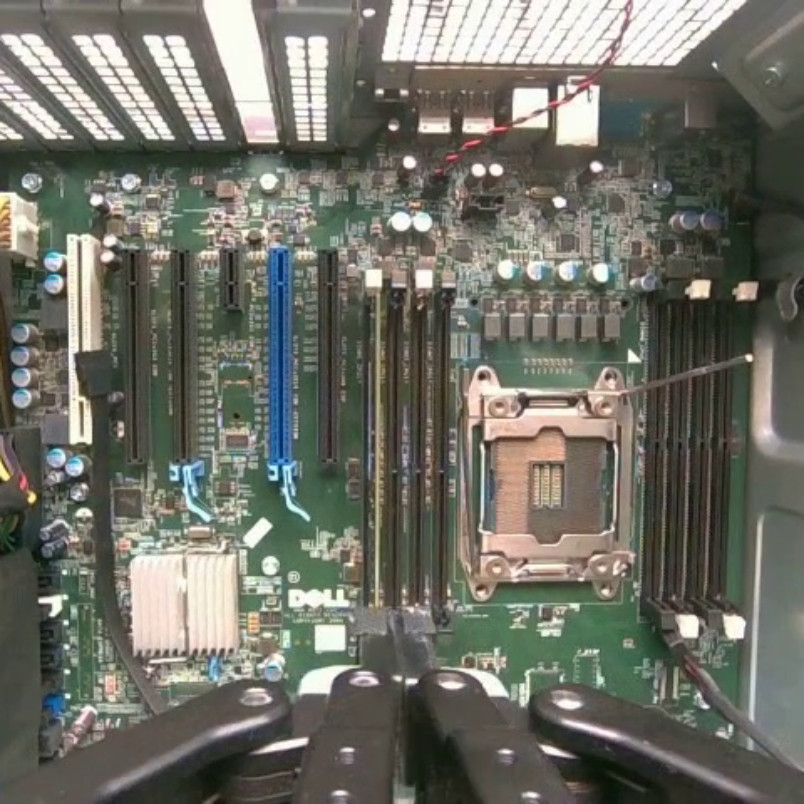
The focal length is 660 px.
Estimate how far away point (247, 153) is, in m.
0.281
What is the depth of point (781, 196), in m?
0.272
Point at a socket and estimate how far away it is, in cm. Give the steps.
Location: (546, 481)
Endpoints: (544, 581), (547, 388)
Size in pixels = √((547 - 544)² + (581 - 388)²) = 193 px
Real size ≈ 8.4 cm
Depth = focal length × real size / size in pixels = 660 × 8.4 / 193 = 28.7 cm
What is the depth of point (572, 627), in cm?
29.5
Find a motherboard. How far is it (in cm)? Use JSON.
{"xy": [315, 220], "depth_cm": 28.4}
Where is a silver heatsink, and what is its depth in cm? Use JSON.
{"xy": [185, 600], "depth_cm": 28.3}
